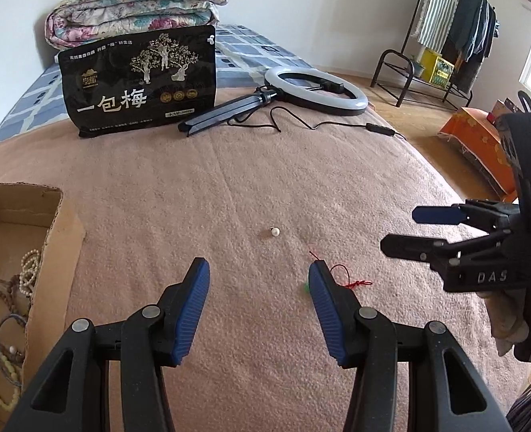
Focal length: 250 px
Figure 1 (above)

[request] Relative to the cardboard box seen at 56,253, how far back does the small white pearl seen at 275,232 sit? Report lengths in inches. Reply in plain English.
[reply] Relative to the cardboard box seen at 56,253, the small white pearl seen at 275,232 is further back by 4.3 in.
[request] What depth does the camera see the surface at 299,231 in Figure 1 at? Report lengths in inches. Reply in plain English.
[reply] From where the picture was taken, the surface at 299,231 in Figure 1 is about 10.4 in away.
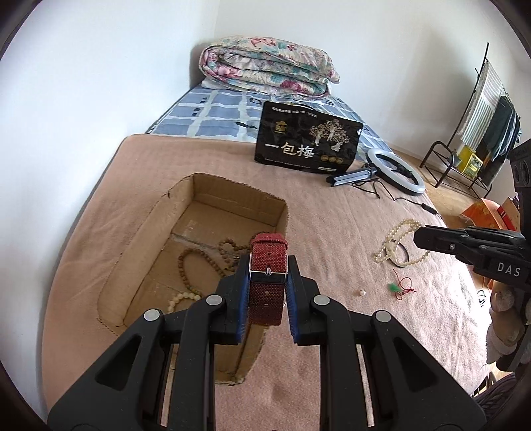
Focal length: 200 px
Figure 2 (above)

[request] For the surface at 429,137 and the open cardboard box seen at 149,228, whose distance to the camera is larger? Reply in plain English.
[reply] Looking at the surface at 429,137 and the open cardboard box seen at 149,228, the one further back is the surface at 429,137.
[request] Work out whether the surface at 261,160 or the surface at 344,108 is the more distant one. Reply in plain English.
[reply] Looking at the surface at 261,160 and the surface at 344,108, the one further back is the surface at 344,108.
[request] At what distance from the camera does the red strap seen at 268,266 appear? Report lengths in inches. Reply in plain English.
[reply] In camera coordinates, the red strap seen at 268,266 has a depth of 4.1 in.
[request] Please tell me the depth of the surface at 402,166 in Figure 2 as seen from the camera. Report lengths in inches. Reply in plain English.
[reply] The distance between the lens and the surface at 402,166 in Figure 2 is 26.1 in.
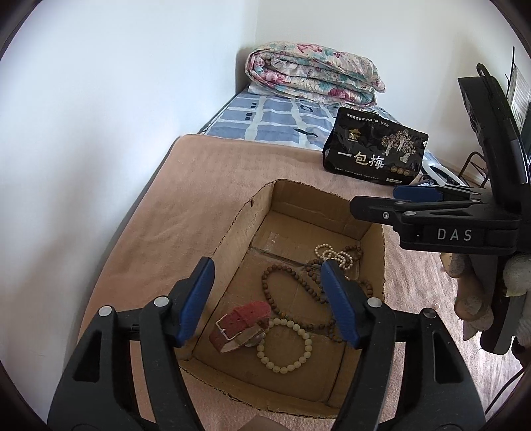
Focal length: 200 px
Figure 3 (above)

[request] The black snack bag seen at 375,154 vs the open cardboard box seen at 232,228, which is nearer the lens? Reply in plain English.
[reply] From the camera's viewpoint, the closer of the black snack bag seen at 375,154 and the open cardboard box seen at 232,228 is the open cardboard box.
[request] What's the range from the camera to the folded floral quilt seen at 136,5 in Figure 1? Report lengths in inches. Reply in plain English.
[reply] The camera's distance to the folded floral quilt seen at 136,5 in Figure 1 comes out to 22.3 in.
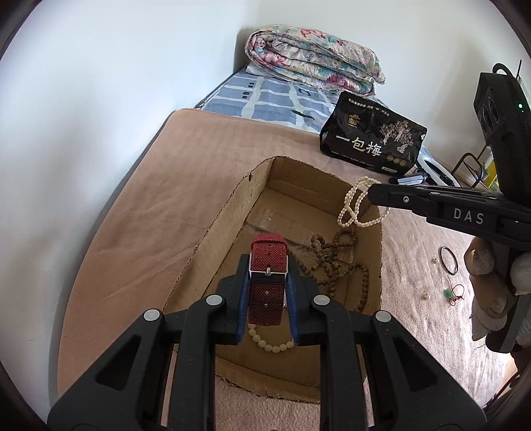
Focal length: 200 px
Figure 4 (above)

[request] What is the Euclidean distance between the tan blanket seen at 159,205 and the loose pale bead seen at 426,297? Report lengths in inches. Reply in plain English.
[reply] The direct distance between the tan blanket seen at 159,205 and the loose pale bead seen at 426,297 works out to 17.1 in.
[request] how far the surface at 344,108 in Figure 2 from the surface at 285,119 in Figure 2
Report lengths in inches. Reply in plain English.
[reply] Taking depth into account, the surface at 344,108 in Figure 2 and the surface at 285,119 in Figure 2 are 39.6 in apart.
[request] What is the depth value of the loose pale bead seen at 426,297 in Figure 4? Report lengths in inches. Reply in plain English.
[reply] The depth of the loose pale bead seen at 426,297 in Figure 4 is 9.1 in.
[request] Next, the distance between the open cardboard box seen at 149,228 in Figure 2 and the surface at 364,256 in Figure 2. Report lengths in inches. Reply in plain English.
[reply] The straight-line distance between the open cardboard box seen at 149,228 in Figure 2 and the surface at 364,256 in Figure 2 is 14.1 in.
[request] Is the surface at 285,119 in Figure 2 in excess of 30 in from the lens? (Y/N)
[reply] N
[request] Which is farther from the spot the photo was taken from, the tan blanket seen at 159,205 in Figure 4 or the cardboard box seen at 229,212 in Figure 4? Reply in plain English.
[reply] Of the tan blanket seen at 159,205 in Figure 4 and the cardboard box seen at 229,212 in Figure 4, the one with the larger depth is the tan blanket.
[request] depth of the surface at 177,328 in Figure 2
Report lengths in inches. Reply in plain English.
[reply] The surface at 177,328 in Figure 2 sits 2.6 in from the camera.
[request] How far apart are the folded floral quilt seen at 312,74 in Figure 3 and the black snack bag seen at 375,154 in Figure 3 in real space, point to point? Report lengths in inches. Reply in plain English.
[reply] The straight-line distance between the folded floral quilt seen at 312,74 in Figure 3 and the black snack bag seen at 375,154 in Figure 3 is 28.4 in.
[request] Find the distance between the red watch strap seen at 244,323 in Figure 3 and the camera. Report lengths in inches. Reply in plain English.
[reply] From the lens, the red watch strap seen at 244,323 in Figure 3 is about 5.8 in away.
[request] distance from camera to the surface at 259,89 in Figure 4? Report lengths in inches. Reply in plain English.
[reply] Seen from the camera, the surface at 259,89 in Figure 4 lies at a depth of 28.1 in.
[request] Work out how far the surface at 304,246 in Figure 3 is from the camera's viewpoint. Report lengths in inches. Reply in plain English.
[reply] The surface at 304,246 in Figure 3 is at a depth of 11.0 in.
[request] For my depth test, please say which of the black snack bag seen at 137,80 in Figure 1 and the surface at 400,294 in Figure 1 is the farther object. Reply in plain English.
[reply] Between the black snack bag seen at 137,80 in Figure 1 and the surface at 400,294 in Figure 1, the object deeper in the scene is the black snack bag seen at 137,80 in Figure 1.
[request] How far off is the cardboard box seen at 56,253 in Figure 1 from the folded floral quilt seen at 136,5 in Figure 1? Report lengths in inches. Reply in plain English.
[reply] The segment joining the folded floral quilt seen at 136,5 in Figure 1 and the cardboard box seen at 56,253 in Figure 1 has a length of 38.0 in.
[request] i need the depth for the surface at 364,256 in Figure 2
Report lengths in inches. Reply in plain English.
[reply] The estimated depth of the surface at 364,256 in Figure 2 from the camera is 13.5 in.
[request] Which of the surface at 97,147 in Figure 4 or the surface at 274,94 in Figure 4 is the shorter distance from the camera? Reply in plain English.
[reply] Comparing the surface at 97,147 in Figure 4 and the surface at 274,94 in Figure 4, the smaller distance from the camera belongs to the surface at 97,147 in Figure 4.
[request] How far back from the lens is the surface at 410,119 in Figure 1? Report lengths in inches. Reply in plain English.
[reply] The surface at 410,119 in Figure 1 sits 56.1 in from the camera.
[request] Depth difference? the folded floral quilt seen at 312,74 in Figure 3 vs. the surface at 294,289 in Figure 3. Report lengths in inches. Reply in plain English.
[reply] With the surface at 294,289 in Figure 3 set to zero depth, the folded floral quilt seen at 312,74 in Figure 3 sits at 24.2 in.
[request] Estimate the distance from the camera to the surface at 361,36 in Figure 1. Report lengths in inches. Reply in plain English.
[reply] Judging by eye, the surface at 361,36 in Figure 1 is 58.5 in from the camera.
